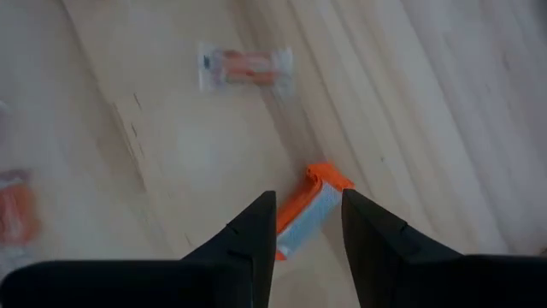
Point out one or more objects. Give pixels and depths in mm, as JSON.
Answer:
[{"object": "orange wrapper", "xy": [310, 214], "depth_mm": 209}]

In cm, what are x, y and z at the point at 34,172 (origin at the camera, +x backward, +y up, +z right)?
(-20.4, -1.3, -17.9)

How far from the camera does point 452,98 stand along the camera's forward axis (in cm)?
23.8

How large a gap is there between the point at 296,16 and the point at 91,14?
16.1 cm

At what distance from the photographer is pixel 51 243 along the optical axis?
0.203 m

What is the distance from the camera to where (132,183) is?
0.690ft

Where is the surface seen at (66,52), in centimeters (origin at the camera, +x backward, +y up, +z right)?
(-21.0, 7.8, -16.0)

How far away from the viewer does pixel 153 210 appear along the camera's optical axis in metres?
0.211

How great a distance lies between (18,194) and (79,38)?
0.406 feet

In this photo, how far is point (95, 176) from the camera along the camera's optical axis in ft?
0.682

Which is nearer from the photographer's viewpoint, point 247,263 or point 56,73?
point 247,263

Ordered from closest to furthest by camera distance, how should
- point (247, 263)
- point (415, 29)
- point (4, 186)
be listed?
point (247, 263) < point (4, 186) < point (415, 29)

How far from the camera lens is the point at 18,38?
207mm

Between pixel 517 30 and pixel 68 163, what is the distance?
0.391 metres

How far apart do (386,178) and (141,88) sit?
0.683 ft

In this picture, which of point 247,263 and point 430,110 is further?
point 430,110

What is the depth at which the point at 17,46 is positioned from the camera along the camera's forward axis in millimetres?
207

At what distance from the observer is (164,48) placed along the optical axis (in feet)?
0.711
